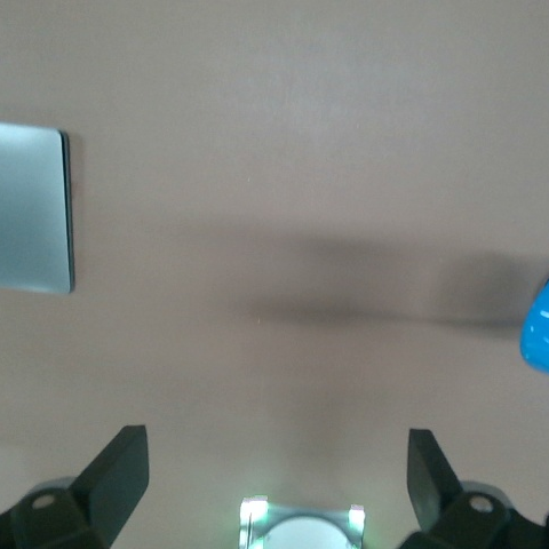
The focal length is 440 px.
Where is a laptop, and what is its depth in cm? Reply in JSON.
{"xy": [7, 223], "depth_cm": 56.6}
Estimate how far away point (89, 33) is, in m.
0.510
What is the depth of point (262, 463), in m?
0.670
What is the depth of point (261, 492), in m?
0.685
